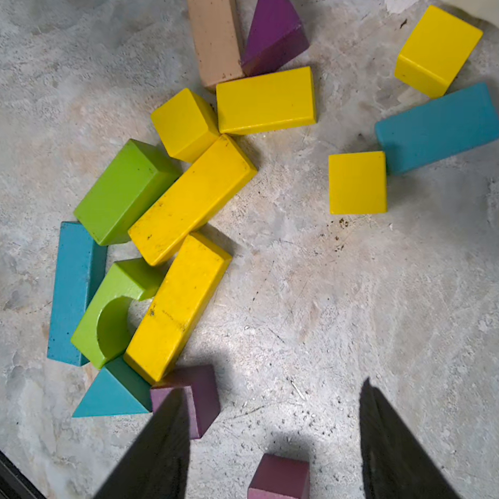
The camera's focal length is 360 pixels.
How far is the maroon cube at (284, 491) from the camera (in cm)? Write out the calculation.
True size ≈ 3.3 cm
Endpoints: (248, 490), (308, 492)
Size in the image = √((308 − 248)² + (492 − 490)²) = 60 px
Distance from the camera = focal length × true size / size in the image = 360 × 3.3 / 60 = 19.8 cm
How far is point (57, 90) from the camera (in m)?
0.28
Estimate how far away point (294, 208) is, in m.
0.23
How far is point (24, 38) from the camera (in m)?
0.29
